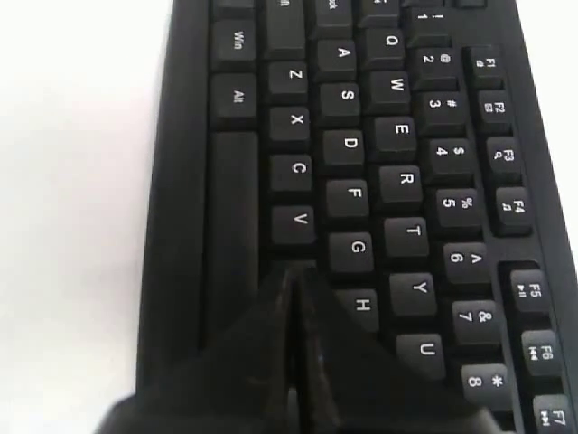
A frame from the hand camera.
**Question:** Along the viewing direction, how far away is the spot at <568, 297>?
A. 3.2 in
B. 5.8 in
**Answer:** B.

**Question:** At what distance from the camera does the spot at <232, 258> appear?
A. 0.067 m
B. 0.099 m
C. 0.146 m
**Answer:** C.

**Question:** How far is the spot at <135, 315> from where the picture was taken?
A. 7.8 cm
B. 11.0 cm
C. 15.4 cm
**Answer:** C.

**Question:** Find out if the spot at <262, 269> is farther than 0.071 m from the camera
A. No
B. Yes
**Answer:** B.

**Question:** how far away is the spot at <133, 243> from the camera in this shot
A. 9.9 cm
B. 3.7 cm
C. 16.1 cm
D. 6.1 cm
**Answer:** C.

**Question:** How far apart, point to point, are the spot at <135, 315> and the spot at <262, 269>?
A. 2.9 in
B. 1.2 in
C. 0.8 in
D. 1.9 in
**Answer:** D.

